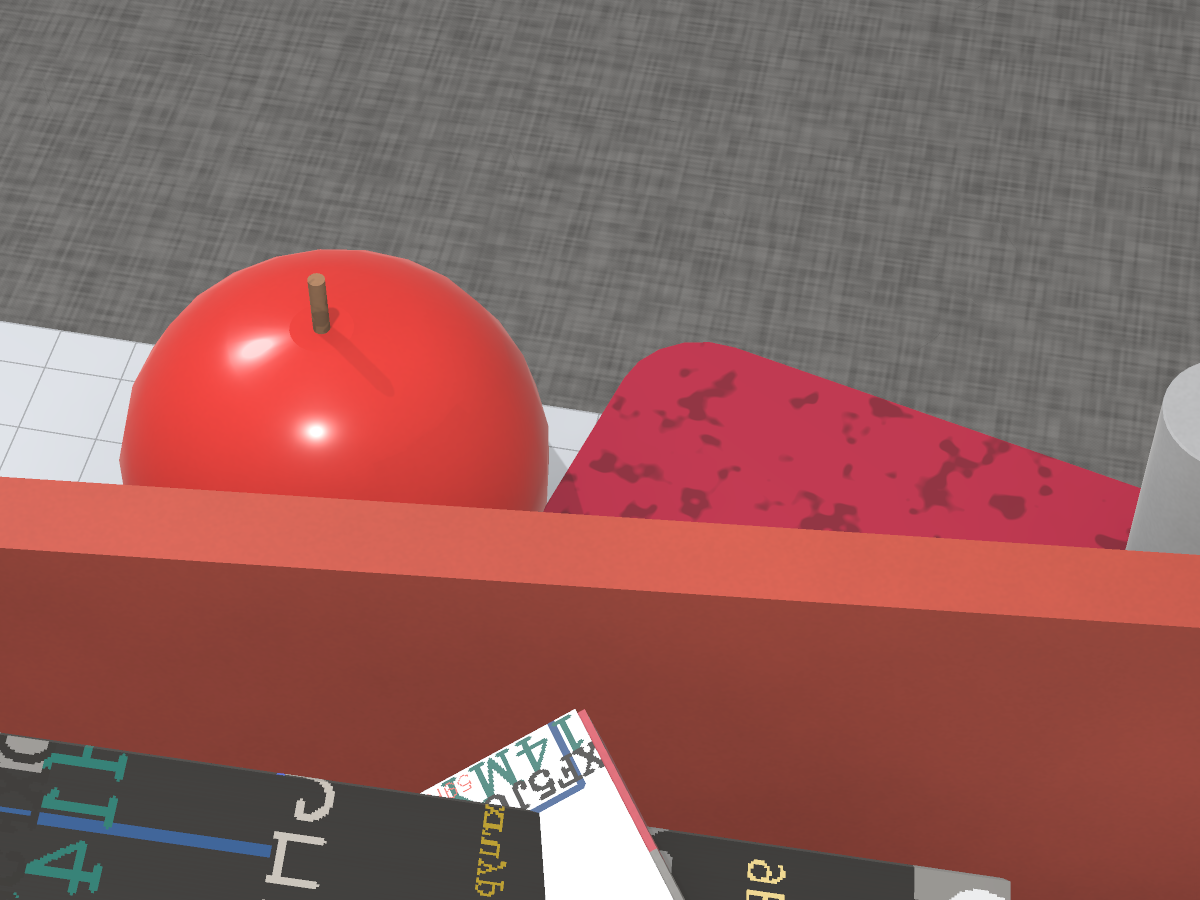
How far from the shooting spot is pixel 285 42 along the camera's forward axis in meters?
1.816

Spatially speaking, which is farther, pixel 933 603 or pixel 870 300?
pixel 870 300

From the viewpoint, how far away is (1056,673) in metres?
0.348

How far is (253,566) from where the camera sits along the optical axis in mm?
344

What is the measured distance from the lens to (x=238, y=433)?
0.383m

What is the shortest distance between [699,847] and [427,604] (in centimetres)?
5.0

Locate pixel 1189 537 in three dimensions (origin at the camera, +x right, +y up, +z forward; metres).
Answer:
(0.089, -0.013, 0.408)

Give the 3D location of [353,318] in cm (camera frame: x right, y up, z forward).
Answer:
(-3.6, 1.9, 39.1)

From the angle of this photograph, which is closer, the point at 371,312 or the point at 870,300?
the point at 371,312

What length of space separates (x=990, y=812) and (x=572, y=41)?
1.481m

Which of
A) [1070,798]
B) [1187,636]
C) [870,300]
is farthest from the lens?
[870,300]

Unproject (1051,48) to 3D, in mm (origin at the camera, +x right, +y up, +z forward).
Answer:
(304, 270, 1814)

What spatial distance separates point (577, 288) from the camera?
1673 millimetres

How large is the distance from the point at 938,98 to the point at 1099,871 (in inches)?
56.59

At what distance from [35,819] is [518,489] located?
106mm

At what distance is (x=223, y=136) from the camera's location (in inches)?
69.23

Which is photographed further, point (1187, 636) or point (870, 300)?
point (870, 300)

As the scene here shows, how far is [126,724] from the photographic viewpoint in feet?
1.231

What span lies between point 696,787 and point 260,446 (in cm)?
7.8

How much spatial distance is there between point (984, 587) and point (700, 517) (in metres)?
0.107

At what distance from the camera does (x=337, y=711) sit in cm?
36.8

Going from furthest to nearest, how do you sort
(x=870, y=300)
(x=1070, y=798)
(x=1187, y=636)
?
(x=870, y=300) → (x=1070, y=798) → (x=1187, y=636)

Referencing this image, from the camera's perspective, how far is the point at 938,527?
0.443 meters
